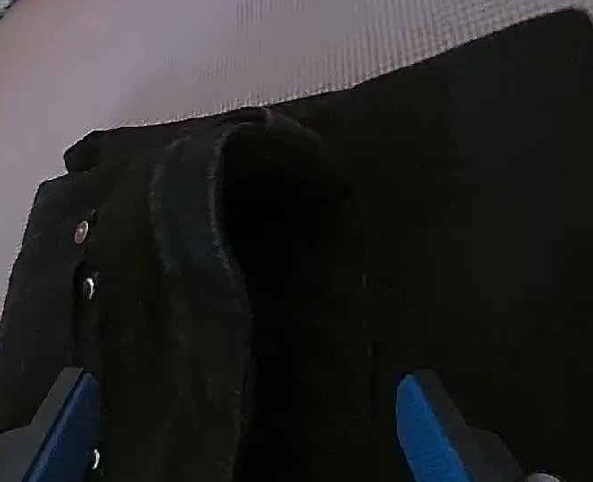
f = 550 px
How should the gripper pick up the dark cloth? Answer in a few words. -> Pinch a raised fold gently
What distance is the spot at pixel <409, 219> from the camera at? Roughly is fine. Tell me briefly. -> Estimated at 0.16 meters.
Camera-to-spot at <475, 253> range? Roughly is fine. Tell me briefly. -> Maybe 0.14 meters.
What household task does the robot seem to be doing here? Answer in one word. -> Folding
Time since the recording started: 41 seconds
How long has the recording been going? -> The recording has been going for 41 seconds.
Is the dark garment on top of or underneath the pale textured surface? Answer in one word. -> Top
